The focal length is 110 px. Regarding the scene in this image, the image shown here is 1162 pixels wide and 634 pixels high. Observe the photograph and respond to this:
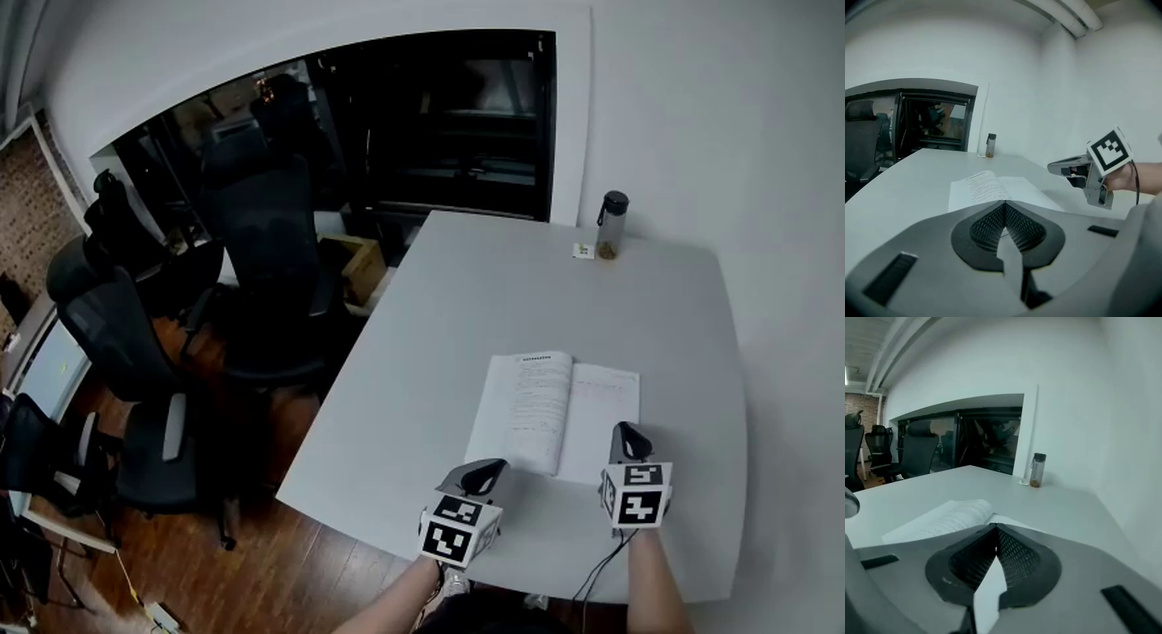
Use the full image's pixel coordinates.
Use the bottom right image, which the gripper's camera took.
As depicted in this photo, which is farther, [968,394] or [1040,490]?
[968,394]

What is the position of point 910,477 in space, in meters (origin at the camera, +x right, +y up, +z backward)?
(-1.058, -0.031, -1.043)

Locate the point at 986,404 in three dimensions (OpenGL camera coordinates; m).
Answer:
(-0.168, 0.724, -1.003)

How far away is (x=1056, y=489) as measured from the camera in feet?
2.14

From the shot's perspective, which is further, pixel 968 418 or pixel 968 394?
pixel 968 418

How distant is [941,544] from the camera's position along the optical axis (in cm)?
6.0

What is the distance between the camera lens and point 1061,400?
0.62 m

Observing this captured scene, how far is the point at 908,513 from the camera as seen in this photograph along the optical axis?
27.2cm

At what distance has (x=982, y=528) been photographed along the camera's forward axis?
0.10 m

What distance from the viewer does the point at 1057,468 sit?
722mm

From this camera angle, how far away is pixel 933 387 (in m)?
1.01

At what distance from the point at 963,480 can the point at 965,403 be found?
876mm

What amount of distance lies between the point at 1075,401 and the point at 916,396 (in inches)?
79.13

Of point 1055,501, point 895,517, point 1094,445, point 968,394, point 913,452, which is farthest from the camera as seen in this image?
point 913,452

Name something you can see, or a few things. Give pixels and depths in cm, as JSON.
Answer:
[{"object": "book", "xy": [951, 517], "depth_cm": 25.3}]

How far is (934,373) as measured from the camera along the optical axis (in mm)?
972

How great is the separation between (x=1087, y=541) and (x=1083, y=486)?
513 mm

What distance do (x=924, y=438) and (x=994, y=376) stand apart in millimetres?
946
